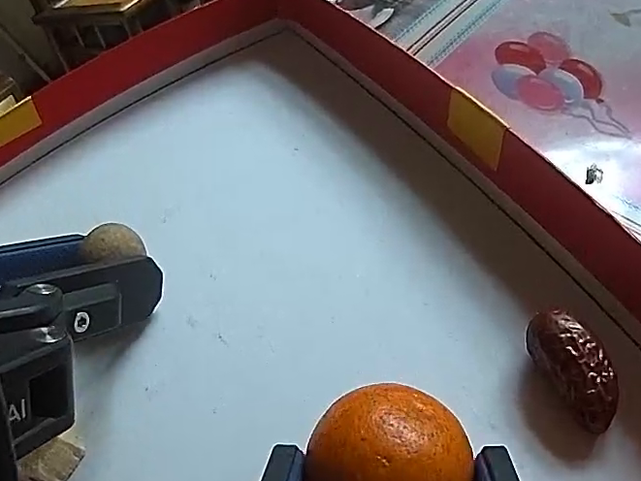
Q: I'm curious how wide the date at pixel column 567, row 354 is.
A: 0.6 in.
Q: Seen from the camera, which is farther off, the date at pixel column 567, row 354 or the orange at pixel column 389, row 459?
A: The date.
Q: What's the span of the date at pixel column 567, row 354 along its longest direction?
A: 1.2 in.
